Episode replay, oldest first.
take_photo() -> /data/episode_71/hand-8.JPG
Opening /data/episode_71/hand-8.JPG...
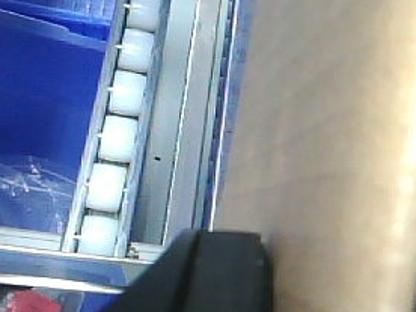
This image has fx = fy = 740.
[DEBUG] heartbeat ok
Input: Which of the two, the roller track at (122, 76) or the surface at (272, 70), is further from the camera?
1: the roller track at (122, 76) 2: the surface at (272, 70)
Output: 1
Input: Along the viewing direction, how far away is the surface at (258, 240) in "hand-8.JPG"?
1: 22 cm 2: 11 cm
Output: 2
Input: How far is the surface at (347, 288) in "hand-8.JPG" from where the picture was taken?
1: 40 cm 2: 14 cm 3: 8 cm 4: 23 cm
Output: 3
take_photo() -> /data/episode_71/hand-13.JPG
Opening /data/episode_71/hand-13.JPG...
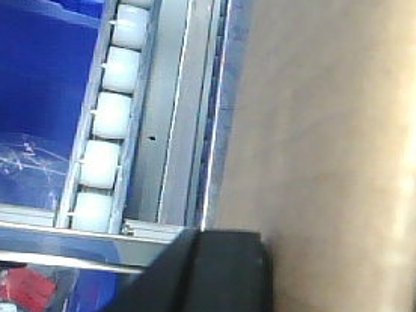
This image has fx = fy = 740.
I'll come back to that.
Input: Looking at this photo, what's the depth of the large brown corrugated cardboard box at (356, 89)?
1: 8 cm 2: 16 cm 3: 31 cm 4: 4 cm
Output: 1
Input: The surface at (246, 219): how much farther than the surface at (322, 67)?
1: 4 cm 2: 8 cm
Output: 1
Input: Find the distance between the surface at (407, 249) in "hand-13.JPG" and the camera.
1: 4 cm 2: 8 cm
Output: 2
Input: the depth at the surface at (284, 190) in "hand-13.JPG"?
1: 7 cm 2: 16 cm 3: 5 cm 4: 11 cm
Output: 4
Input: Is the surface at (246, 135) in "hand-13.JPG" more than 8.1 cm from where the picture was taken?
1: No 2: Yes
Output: 2
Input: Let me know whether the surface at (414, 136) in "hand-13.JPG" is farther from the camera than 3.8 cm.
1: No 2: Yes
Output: 2
